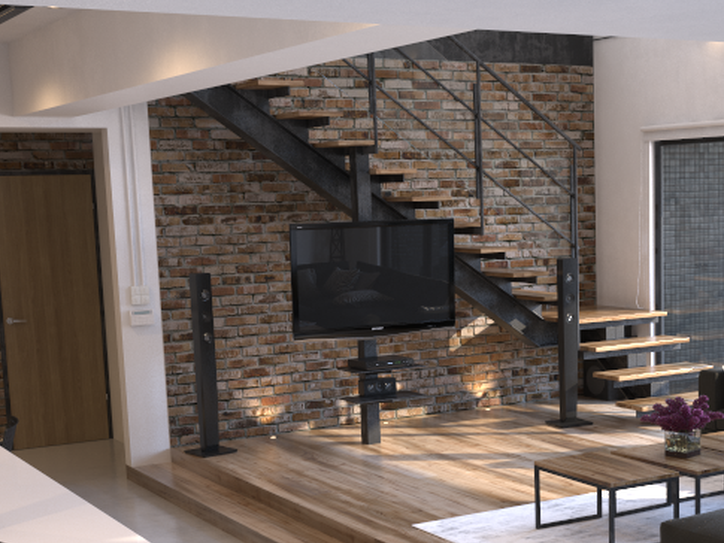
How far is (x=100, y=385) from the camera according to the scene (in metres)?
10.8

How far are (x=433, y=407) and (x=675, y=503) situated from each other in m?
4.19

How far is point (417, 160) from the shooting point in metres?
10.0

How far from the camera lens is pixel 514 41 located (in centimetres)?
1038

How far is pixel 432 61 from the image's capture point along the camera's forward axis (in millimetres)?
8952

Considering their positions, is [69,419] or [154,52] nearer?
[154,52]

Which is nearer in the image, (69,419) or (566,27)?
(566,27)

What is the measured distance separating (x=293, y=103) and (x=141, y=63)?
10.4ft

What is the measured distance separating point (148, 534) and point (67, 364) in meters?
3.33

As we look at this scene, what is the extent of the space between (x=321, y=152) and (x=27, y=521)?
5.17m

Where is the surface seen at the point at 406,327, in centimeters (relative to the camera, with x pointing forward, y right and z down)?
(896, 30, 38)

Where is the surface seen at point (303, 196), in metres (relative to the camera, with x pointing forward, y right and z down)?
(9.63, -0.40, -0.53)

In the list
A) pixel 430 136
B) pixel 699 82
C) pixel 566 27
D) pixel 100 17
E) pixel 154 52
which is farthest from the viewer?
pixel 699 82

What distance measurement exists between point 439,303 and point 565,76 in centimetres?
258

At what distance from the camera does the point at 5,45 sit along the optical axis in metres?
8.69

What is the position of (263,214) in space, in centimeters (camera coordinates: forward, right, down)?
(949, -68, -39)

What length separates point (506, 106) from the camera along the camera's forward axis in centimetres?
1037

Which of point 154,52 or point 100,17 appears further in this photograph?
point 100,17

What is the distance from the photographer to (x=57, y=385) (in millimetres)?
10647

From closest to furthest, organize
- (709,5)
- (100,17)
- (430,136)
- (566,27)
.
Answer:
(709,5)
(566,27)
(100,17)
(430,136)

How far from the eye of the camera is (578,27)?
304 centimetres

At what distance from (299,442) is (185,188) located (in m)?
1.89

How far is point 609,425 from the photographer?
933 centimetres
